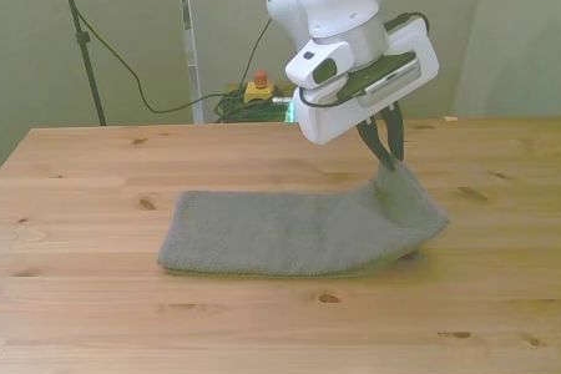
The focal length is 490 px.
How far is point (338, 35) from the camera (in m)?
0.569
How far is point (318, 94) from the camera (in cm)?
59.2
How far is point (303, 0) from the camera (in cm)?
56.3
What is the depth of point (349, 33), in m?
0.562
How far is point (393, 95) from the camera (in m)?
0.637
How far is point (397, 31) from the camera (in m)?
0.623
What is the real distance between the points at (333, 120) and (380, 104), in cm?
6.9
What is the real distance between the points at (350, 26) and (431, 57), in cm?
14.5
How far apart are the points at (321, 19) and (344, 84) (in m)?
0.087
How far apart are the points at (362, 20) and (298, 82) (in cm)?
10.1
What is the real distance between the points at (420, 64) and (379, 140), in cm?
11.1
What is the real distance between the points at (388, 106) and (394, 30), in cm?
9.7
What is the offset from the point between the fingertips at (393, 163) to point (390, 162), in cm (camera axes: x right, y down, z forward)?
-0.8, -0.2, -1.6
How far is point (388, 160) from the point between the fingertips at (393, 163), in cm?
2.3
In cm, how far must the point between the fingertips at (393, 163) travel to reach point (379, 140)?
5.6
